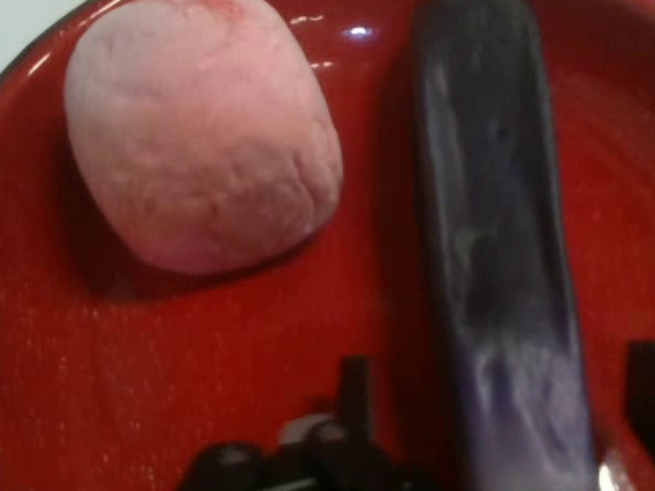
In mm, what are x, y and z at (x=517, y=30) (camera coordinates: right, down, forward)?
(54, -62, 233)

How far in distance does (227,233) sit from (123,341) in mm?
40

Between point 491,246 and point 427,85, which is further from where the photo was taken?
point 427,85

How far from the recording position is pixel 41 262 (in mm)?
218

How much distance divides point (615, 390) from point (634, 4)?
12.1cm

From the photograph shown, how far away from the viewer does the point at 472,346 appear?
18.8 centimetres

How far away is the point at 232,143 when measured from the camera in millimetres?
195

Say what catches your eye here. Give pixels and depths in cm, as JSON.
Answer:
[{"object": "eggplant", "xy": [496, 246], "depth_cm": 20.0}, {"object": "plate", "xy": [26, 448], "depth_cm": 19.0}]

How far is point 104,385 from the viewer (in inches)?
8.18

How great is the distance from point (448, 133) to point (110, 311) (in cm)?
10.2

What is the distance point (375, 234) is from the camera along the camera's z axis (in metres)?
0.24

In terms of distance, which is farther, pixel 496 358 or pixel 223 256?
pixel 223 256

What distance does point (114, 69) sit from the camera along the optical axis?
19.5cm

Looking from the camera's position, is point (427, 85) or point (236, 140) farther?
point (427, 85)

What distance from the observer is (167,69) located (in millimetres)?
192

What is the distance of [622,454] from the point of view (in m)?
0.21

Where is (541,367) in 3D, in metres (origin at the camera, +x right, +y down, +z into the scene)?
(0.049, 0.028, 0.186)

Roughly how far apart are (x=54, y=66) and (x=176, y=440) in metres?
0.10
